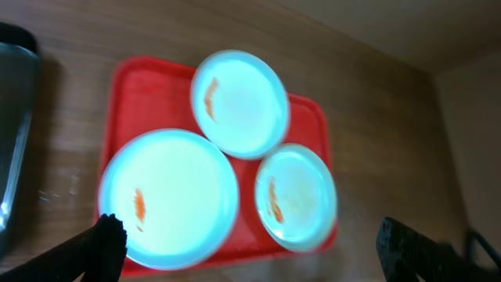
- What's the horizontal offset of the tray at (150, 106) from the tool tip in this view?
a) left by 0.149 metres
b) right by 0.149 metres
- a
- Estimate the left/right move needed to align the gripper with the pale mint-white plate at (169, 169).
a) right by 0.116 metres
b) left by 0.116 metres
- b
- How far must you still advance to be level with the pale mint-white plate at (169, 169)?
a) 0.151 metres
b) 0.237 metres
c) 0.062 metres
d) 0.097 metres
- b
